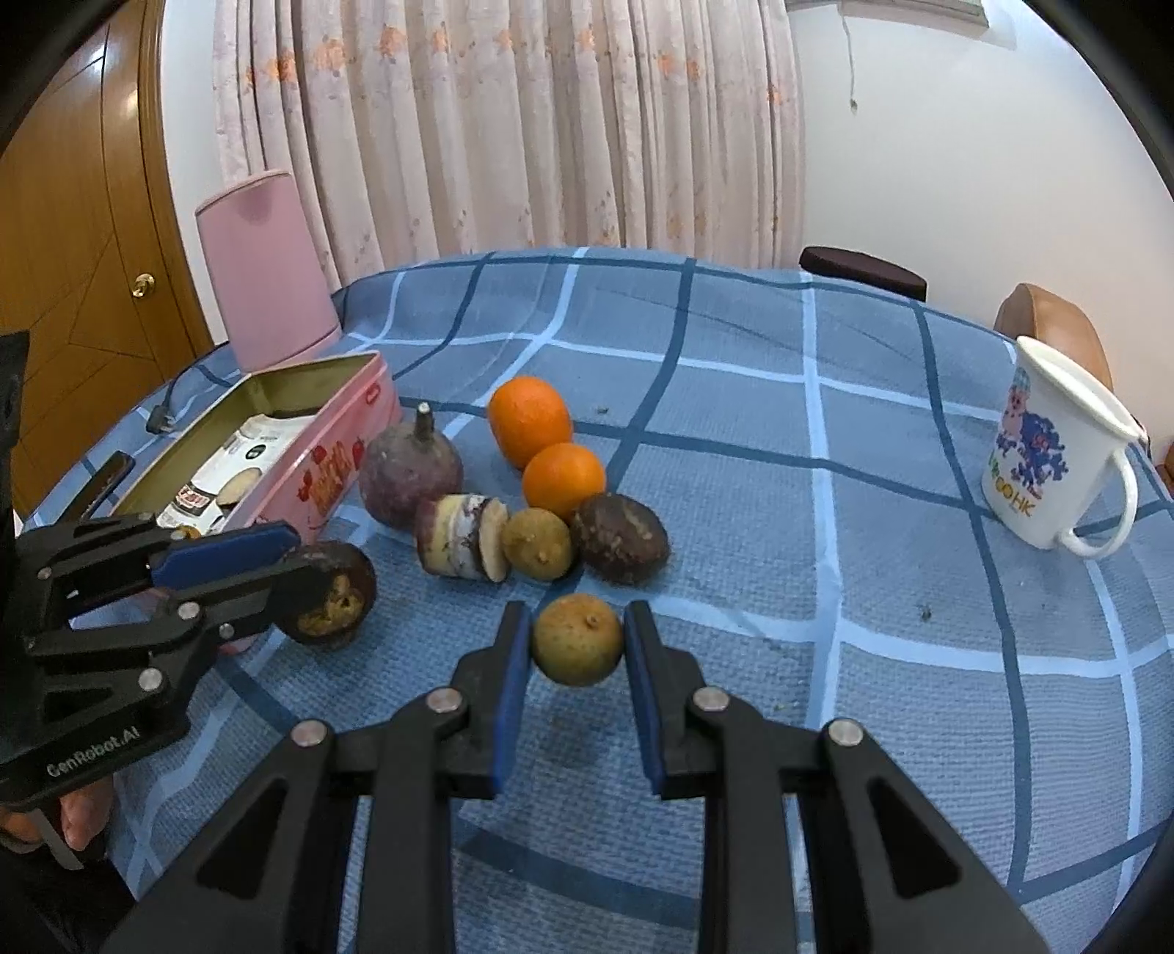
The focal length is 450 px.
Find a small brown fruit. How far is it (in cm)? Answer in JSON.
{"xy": [577, 647], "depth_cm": 10.6}
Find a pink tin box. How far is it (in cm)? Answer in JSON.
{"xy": [348, 392], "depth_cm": 23.0}
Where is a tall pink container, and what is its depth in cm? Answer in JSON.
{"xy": [271, 289], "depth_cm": 35.2}
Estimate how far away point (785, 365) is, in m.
0.292
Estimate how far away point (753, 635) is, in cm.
14.9
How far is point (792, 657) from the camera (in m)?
0.139
